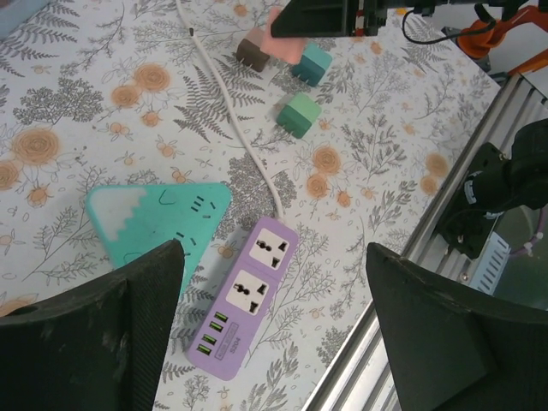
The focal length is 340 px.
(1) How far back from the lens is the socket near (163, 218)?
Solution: 317 mm
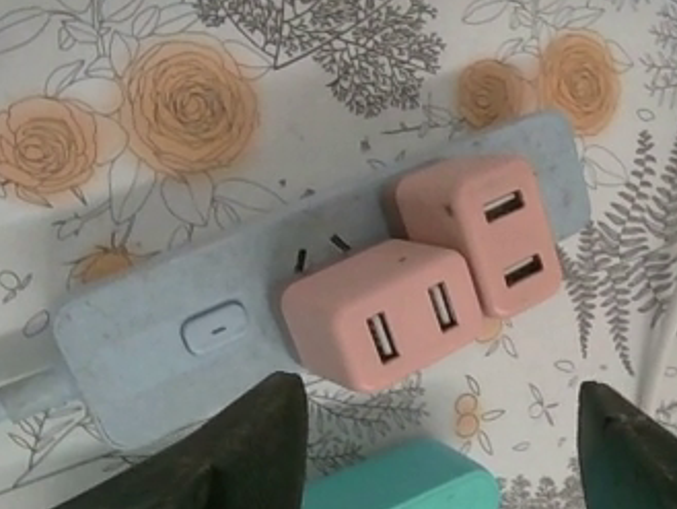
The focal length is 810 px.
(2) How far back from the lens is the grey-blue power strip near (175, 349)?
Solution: 223 mm
